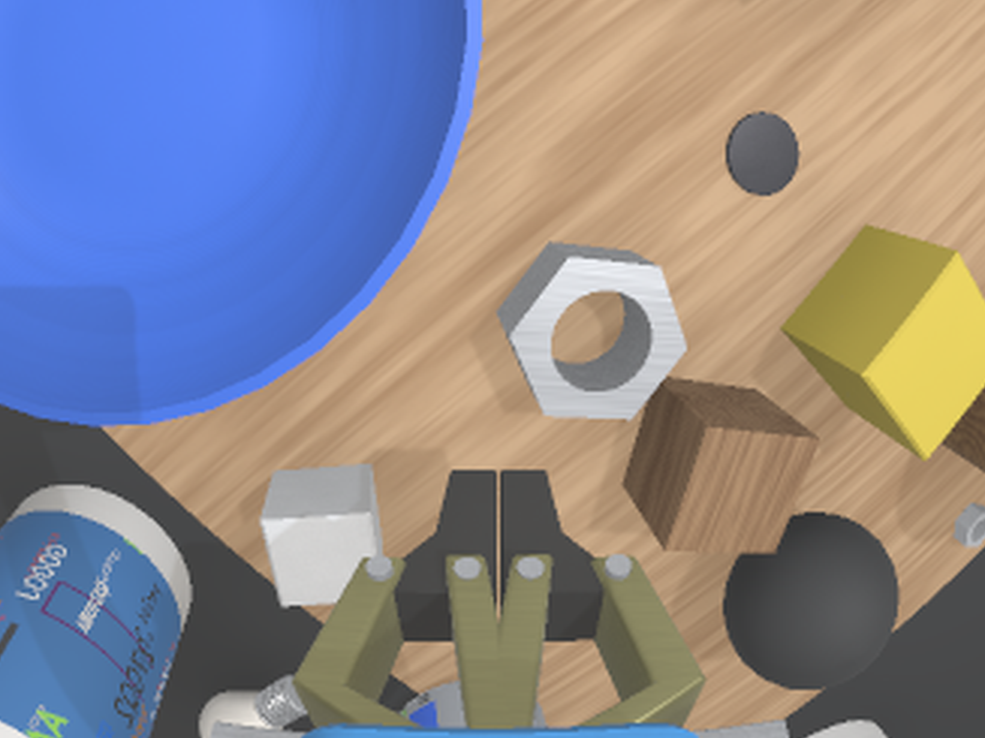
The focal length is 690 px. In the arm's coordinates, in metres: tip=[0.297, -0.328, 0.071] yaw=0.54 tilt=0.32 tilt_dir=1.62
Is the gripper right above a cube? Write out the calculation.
Cube: pixel (320, 531)
Where the gripper would land: (472, 413)
Offset right in the image ≈ -0.040 m
Offset up in the image ≈ -0.017 m
Image right, in the arm's axes = (cos(yaw), sin(yaw)) = (cos(0.54), sin(0.54)) = (0.858, 0.514)
Image up, in the arm's axes = (-sin(yaw), cos(yaw)) = (-0.514, 0.858)
Move = offset right · image right + offset up · image up = -0.040 · (0.858, 0.514) + (-0.017) · (-0.514, 0.858) = (-0.026, -0.035) m
Target = tip + move = (0.297, -0.328) + (-0.026, -0.035) = (0.271, -0.363) m
Length of the move = √((-0.026)² + (-0.035)²) = 0.044 m
Lined up (within 0.02 m)? 0.044 ≥ 0.02, so no
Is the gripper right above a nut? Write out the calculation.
Nut: pixel (612, 369)
Where the gripper would land: (472, 413)
Offset right in the image ≈ 0.035 m
Offset up in the image ≈ 0.014 m
Image right, in the arm's axes = (cos(yaw), sin(yaw)) = (cos(0.54), sin(0.54)) = (0.858, 0.514)
Image up, in the arm's axes = (-sin(yaw), cos(yaw)) = (-0.514, 0.858)
Move = offset right · image right + offset up · image up = 0.035 · (0.858, 0.514) + 0.014 · (-0.514, 0.858) = (0.023, 0.030) m
Target = tip + move = (0.297, -0.328) + (0.023, 0.030) = (0.320, -0.298) m
Length of the move = √(0.023² + 0.030²) = 0.038 m
Lined up (within 0.02 m)? 0.038 ≥ 0.02, so no
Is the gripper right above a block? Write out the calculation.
Block: pixel (899, 335)
Where the gripper would land: (472, 413)
Offset right in the image ≈ 0.100 m
Offset up in the image ≈ 0.029 m
Image right, in the arm's axes = (cos(yaw), sin(yaw)) = (cos(0.54), sin(0.54)) = (0.858, 0.514)
Image up, in the arm's axes = (-sin(yaw), cos(yaw)) = (-0.514, 0.858)
Move = offset right · image right + offset up · image up = 0.100 · (0.858, 0.514) + 0.029 · (-0.514, 0.858) = (0.071, 0.076) m
Target = tip + move = (0.297, -0.328) + (0.071, 0.076) = (0.368, -0.252) m
Length of the move = √(0.071² + 0.076²) = 0.104 m
Lined up (within 0.02 m)? 0.104 ≥ 0.02, so no
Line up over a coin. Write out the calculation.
Coin: pixel (763, 155)
Where the gripper would land: (472, 413)
Offset right in the image ≈ 0.079 m
Offset up in the image ≈ 0.068 m
Image right, in the arm's axes = (cos(yaw), sin(yaw)) = (cos(0.54), sin(0.54)) = (0.858, 0.514)
Image up, in the arm's axes = (-sin(yaw), cos(yaw)) = (-0.514, 0.858)
Move = offset right · image right + offset up · image up = 0.079 · (0.858, 0.514) + 0.068 · (-0.514, 0.858) = (0.033, 0.099) m
Target = tip + move = (0.297, -0.328) + (0.033, 0.099) = (0.330, -0.229) m
Length of the move = √(0.033² + 0.099²) = 0.104 m
Already lined up (within 0.02 m)? 0.104 ≥ 0.02, so no
